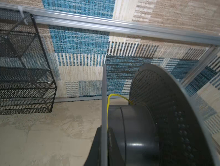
The depth of the surface at <191, 55> is 53.1 centimeters.
The surface at <189, 28> sits 41.0 centimeters from the camera.
The photo places the surface at <130, 29> at a depth of 31.0 centimeters.
